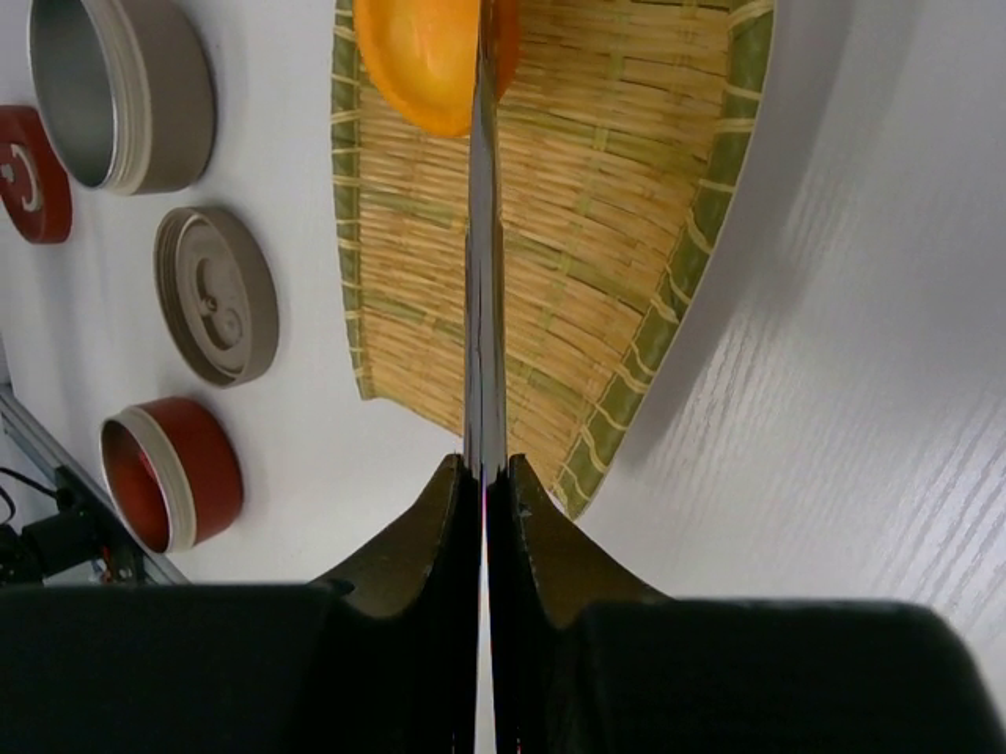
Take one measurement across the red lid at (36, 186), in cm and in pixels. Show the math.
Physical size: about 11.2 cm
Edges: (36, 110), (36, 242)
Size in pixels = 242 - 110 = 132 px
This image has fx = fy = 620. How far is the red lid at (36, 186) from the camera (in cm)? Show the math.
Distance from the camera = focal length * physical size / size in pixels = 620 * 11.2 / 132 = 52.6 cm
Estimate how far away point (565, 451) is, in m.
0.230
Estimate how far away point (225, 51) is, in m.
0.335
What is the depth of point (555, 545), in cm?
8.9
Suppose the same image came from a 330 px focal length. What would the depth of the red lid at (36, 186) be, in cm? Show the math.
Distance from the camera = focal length * physical size / size in pixels = 330 * 11.2 / 132 = 28.0 cm
